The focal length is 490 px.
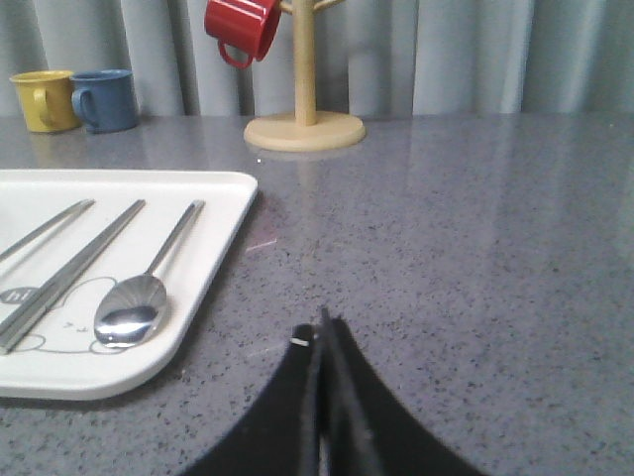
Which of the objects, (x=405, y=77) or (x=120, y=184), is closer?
(x=120, y=184)

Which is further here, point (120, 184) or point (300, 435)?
point (120, 184)

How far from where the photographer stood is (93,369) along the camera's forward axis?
236 mm

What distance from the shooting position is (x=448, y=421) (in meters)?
0.203

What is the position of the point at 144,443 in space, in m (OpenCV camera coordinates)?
(-0.068, 0.087, 0.198)

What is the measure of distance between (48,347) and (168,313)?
61mm

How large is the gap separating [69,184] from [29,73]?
0.961 ft

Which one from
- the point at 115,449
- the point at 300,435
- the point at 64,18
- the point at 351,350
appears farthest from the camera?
the point at 64,18

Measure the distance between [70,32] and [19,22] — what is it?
81 millimetres

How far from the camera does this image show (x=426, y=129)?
0.613 m

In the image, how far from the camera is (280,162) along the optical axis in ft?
1.684

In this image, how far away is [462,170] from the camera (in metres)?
0.476

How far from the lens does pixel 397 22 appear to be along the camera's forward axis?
64.0 centimetres

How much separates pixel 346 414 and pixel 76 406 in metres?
0.186

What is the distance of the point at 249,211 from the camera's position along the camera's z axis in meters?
0.399

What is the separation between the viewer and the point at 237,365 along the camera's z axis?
0.237m

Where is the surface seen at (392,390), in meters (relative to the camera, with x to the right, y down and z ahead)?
(0.035, 0.073, 0.220)

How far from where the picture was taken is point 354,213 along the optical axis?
0.392 meters

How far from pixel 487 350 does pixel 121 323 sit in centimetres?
18.6

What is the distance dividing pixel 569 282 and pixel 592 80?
47.2 cm

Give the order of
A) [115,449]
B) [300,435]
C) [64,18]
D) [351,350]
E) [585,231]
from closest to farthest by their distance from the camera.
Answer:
[300,435], [351,350], [115,449], [585,231], [64,18]

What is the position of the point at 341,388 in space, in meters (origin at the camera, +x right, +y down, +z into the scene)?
(0.005, 0.027, 0.083)
